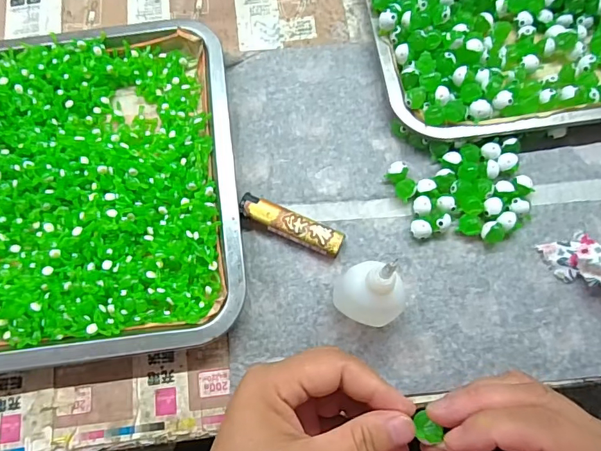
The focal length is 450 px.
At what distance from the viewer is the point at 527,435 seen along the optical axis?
7.68 inches

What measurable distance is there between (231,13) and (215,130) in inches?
5.08

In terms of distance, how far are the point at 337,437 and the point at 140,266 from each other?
0.572 feet

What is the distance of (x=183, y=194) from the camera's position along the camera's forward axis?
0.327 metres

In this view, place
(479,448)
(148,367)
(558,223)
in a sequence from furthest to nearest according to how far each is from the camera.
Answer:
(558,223) > (148,367) > (479,448)

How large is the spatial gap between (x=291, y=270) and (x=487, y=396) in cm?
15.2

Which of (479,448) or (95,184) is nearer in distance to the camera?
(479,448)

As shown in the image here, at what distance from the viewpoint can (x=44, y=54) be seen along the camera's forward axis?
0.348 meters

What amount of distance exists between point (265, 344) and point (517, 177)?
0.730 ft

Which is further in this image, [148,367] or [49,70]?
[49,70]

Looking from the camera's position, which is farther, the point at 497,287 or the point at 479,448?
the point at 497,287

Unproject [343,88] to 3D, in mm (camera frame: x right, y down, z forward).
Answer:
(35, -113, 370)

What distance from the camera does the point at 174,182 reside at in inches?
12.89

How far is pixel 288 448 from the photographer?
0.208 m

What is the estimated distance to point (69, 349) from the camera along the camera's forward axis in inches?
11.48

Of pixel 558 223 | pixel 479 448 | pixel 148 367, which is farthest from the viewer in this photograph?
pixel 558 223

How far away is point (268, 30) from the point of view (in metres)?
0.388

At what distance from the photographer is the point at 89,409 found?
0.297 meters

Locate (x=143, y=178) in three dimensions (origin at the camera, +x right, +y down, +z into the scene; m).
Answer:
(-0.115, -0.035, 0.325)

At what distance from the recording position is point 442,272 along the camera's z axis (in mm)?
326

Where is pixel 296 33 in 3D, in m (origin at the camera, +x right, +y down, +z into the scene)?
(-0.004, -0.167, 0.388)

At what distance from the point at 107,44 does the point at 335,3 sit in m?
0.197

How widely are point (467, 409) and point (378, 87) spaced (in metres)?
0.254
